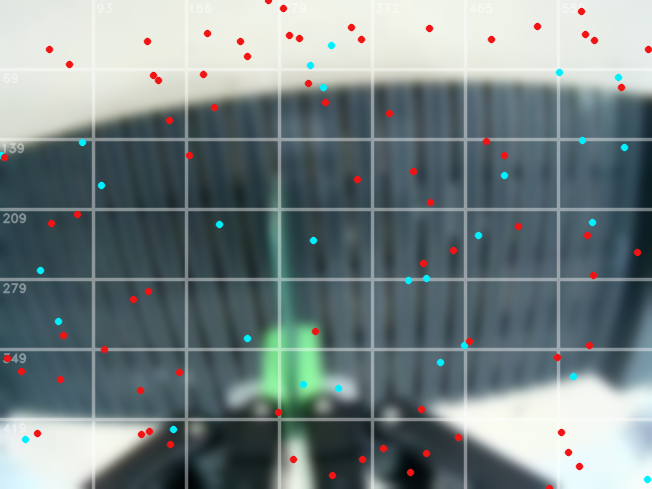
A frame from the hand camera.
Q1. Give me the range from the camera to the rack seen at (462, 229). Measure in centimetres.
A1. 18.1

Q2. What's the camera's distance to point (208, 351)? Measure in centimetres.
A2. 20.6

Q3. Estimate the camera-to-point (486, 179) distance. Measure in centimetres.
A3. 17.7

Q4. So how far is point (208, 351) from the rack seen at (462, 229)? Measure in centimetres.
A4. 14.2

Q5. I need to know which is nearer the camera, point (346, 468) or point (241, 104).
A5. point (346, 468)

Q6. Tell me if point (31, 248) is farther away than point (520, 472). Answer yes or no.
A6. yes

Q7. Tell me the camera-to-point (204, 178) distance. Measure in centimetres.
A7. 17.4

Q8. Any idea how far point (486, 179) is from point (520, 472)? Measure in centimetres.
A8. 13.4

